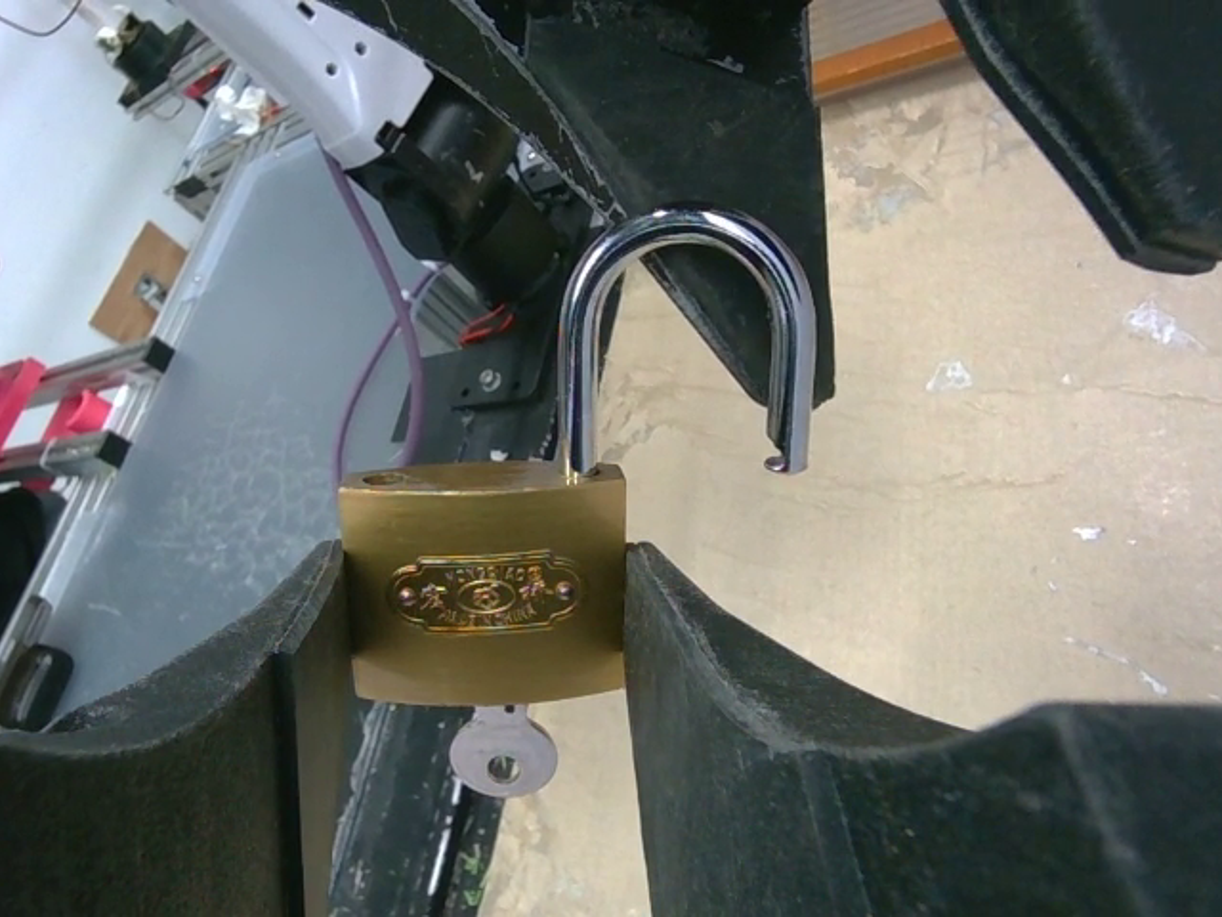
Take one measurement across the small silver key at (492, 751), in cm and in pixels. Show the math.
Physical size ≈ 2.0 cm
Edge pixels: (449, 751), (556, 751)
Apparent size = 556 - 449 = 107 px
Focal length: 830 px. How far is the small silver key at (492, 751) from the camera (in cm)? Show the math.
Distance = focal length · physical size / apparent size = 830 · 2.0 / 107 = 15.5 cm
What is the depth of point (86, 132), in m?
2.601
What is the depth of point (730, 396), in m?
0.411
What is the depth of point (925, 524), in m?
0.326
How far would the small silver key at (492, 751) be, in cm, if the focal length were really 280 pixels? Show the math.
Distance = focal length · physical size / apparent size = 280 · 2.0 / 107 = 5.2 cm
